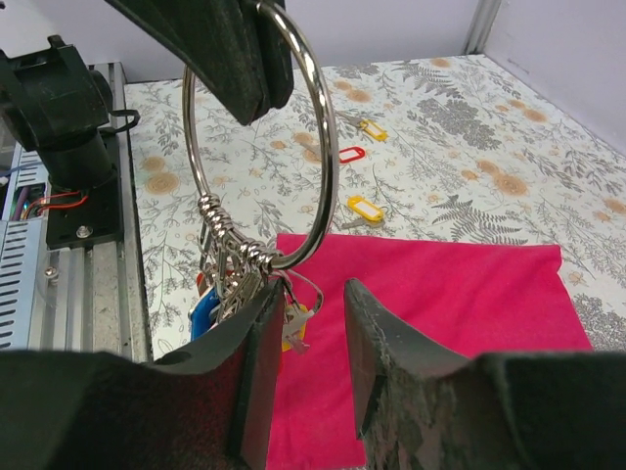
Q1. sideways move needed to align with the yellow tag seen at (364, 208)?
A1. Approximately 5.6 centimetres to the right.

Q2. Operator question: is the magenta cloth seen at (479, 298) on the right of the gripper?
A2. Yes

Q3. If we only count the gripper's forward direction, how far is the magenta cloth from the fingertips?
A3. 11.1 centimetres ahead.

